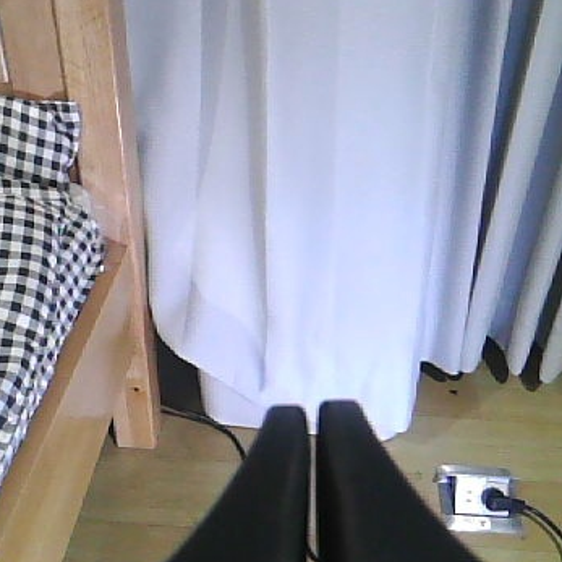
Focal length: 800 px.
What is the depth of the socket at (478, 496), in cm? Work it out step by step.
Physical span ≈ 10.0 cm
Edge pixels: (476, 532), (481, 467)
Span in the image = √((481 - 476)² + (532 - 467)²) = 65 px
Depth = focal length · physical span / span in the image = 800 · 10.0 / 65 = 123.1 cm
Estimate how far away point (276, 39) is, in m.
0.973
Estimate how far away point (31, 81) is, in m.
0.969
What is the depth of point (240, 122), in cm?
106.1
